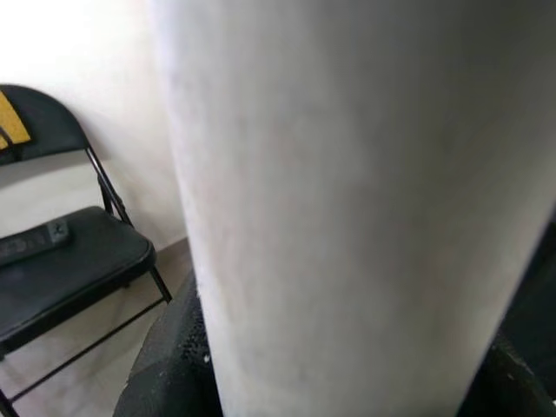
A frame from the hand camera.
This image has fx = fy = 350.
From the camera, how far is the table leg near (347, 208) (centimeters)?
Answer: I'd say 5.8 cm.
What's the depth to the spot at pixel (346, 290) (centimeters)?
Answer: 6.0 cm from the camera.
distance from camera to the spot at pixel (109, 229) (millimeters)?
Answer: It's 878 mm away.
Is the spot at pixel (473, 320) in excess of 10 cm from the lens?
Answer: no
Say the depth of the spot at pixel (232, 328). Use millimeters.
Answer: It's about 69 mm away.
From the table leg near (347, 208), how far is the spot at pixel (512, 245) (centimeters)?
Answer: My estimate is 3.1 cm.
